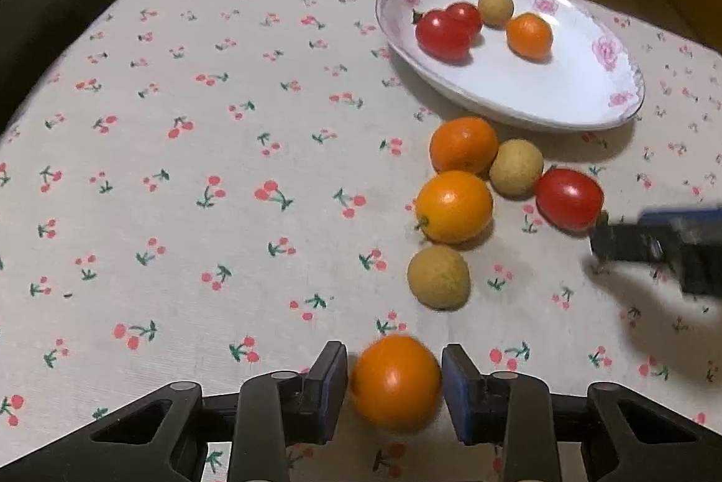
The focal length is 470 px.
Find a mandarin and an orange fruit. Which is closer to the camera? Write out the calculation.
Mandarin: at (527, 33), depth ≈ 28.8 cm
Orange fruit: at (396, 376), depth ≈ 14.2 cm
Compare the depths: 14.2 < 28.8
Answer: orange fruit
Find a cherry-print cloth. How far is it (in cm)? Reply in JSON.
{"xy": [192, 202], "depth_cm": 20.6}
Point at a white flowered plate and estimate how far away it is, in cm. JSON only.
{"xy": [589, 87], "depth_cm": 29.8}
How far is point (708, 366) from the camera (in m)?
0.212
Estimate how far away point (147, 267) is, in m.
0.185
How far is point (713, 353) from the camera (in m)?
0.216
